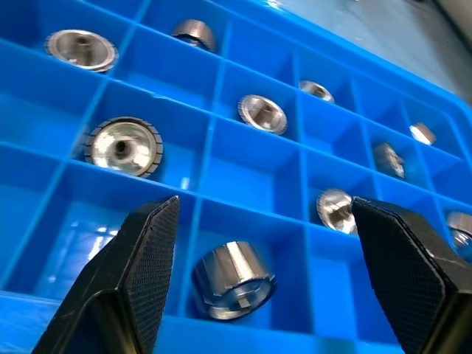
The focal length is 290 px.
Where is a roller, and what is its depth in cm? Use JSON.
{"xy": [232, 280], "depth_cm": 11.9}
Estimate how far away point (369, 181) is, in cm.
18.6
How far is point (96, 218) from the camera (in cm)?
13.6
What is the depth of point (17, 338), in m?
0.076
